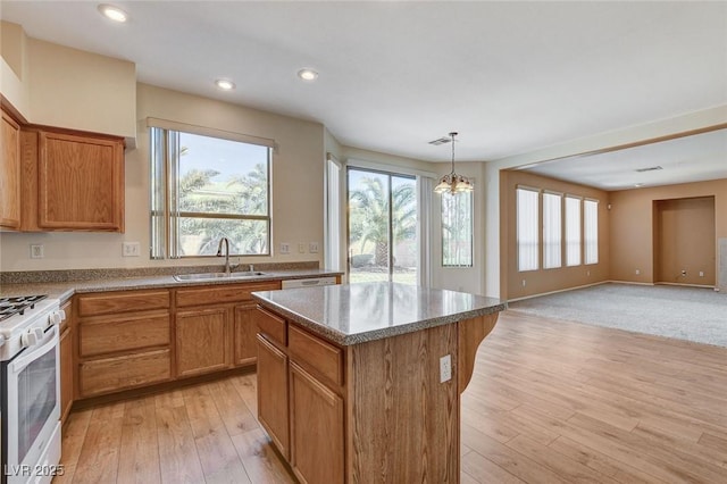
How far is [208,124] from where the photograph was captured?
3.44m

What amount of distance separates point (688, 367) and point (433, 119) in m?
3.66

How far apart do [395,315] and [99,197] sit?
8.78ft

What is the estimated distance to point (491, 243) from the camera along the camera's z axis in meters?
6.25

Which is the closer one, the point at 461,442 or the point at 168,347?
the point at 461,442

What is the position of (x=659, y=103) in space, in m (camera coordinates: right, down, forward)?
(3.19, -1.49, 3.60)

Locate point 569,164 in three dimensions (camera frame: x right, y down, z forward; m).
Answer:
(3.87, -1.46, 6.27)

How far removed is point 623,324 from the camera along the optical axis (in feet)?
15.8

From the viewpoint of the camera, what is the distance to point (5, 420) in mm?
1323

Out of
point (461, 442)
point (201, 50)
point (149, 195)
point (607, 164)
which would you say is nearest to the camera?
point (461, 442)

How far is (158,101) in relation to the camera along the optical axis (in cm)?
319

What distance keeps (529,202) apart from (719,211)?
4.95 meters

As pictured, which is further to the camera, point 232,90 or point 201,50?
point 232,90

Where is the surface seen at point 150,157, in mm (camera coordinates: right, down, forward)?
(-1998, -794, 3137)

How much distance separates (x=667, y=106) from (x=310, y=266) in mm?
4367

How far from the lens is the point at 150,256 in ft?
10.3

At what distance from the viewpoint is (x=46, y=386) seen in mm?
1742

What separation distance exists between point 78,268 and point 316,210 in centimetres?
233

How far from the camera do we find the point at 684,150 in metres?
5.35

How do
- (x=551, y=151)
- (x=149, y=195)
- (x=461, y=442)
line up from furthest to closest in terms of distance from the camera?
(x=551, y=151)
(x=149, y=195)
(x=461, y=442)

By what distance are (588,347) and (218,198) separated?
447cm

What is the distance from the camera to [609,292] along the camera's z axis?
7789mm

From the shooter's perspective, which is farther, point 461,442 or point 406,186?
point 406,186
